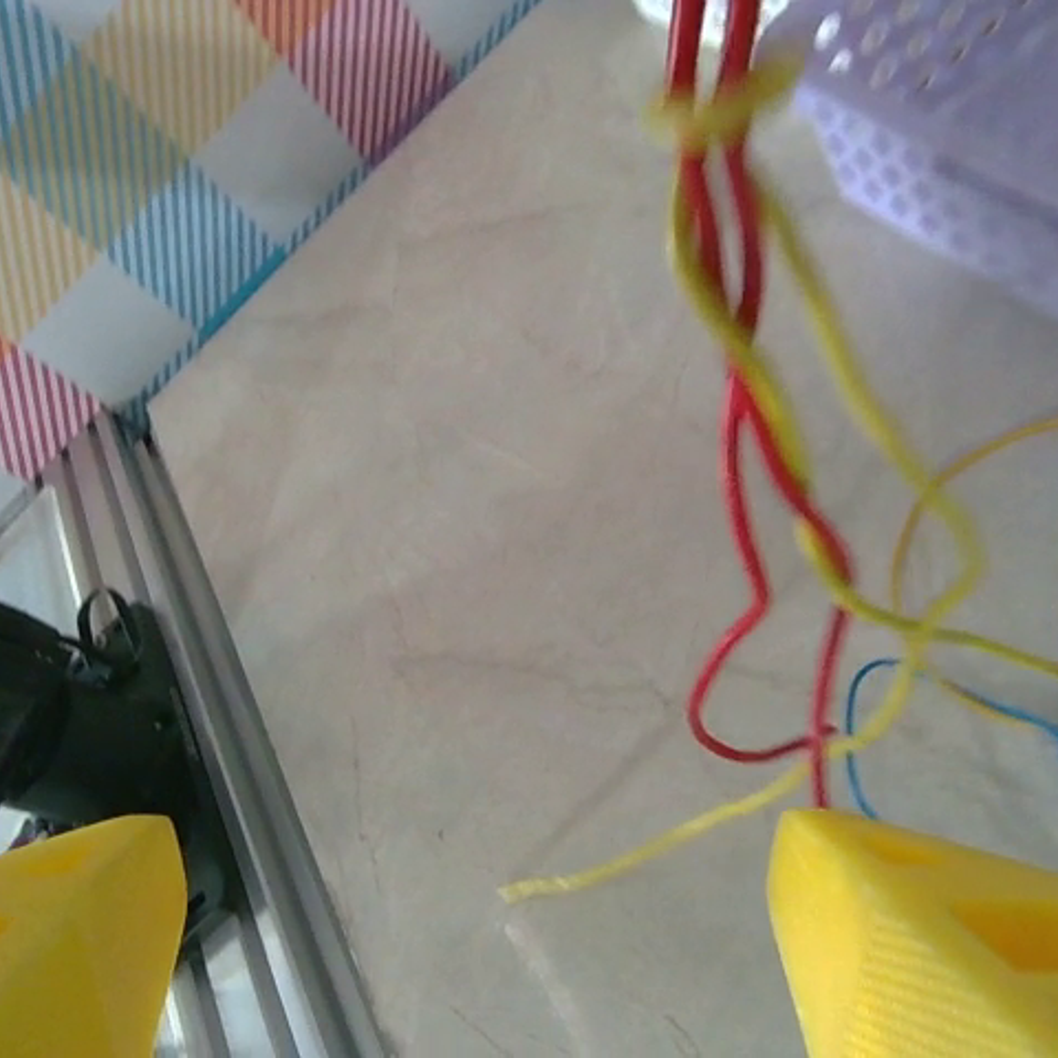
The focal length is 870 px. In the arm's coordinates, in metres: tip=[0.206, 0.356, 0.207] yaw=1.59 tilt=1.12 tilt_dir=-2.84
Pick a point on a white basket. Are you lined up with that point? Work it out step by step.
White basket: pixel (1021, 100)
Spot straight below the gripper: (840, 1004)
Offset right in the picture ≈ 0.139 m
Offset up in the picture ≈ 0.292 m
Picture right, in the arm's axes = (cos(yaw), sin(yaw)) = (cos(1.59), sin(1.59)) = (-0.019, 1.000)
Picture up, in the arm's axes = (-sin(yaw), cos(yaw)) = (-1.000, -0.019)
Move = offset right * picture right + offset up * picture up = 0.139 * (-0.019, 1.000) + 0.292 * (-1.000, -0.019) = (-0.295, 0.133) m
Goal = tip + move = (0.206, 0.356) + (-0.295, 0.133) = (-0.089, 0.489) m
Length of the move = sqrt((-0.295)^2 + 0.133^2) = 0.324 m
Lined up (within 0.02 m)? 0.324 >= 0.02, so no
